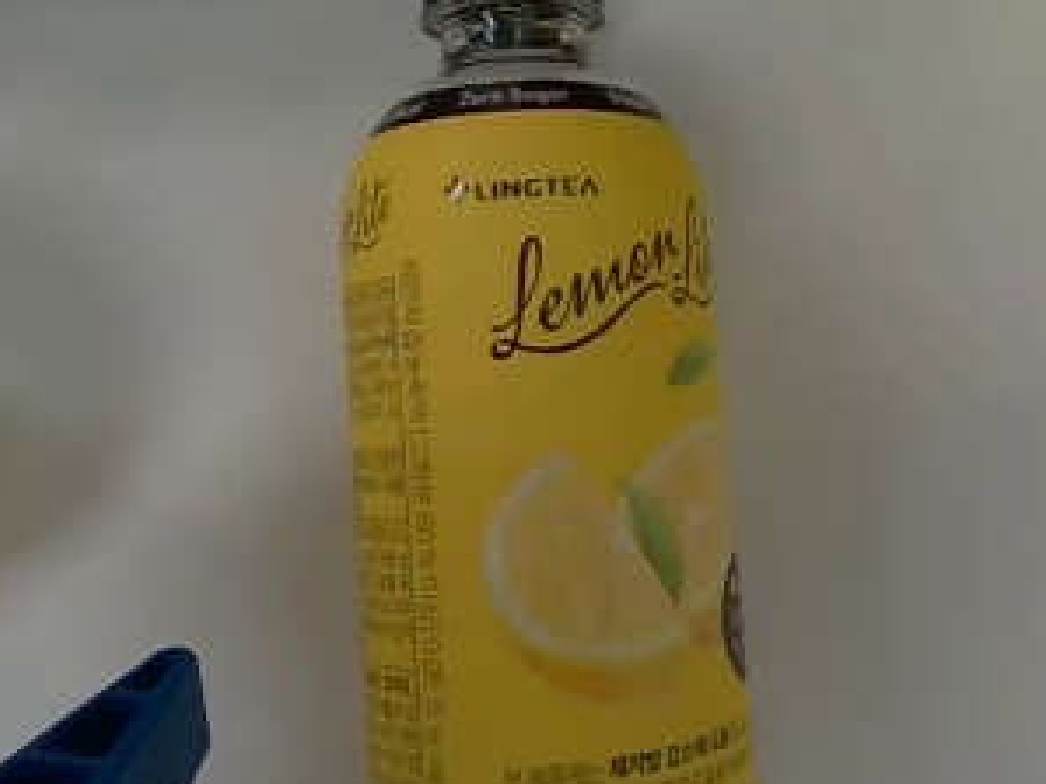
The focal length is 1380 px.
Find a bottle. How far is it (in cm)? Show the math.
Location: (543, 540)
Edge pixels: (357, 549), (734, 526)
Apparent size = sqrt((734 - 357)^2 + (549 - 526)^2) = 378 px
True size: about 6.1 cm
Depth = focal length * true size / apparent size = 1380 * 6.1 / 378 = 22.3 cm
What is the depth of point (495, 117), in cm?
21.5
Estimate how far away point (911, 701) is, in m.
0.283
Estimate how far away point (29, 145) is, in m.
0.253
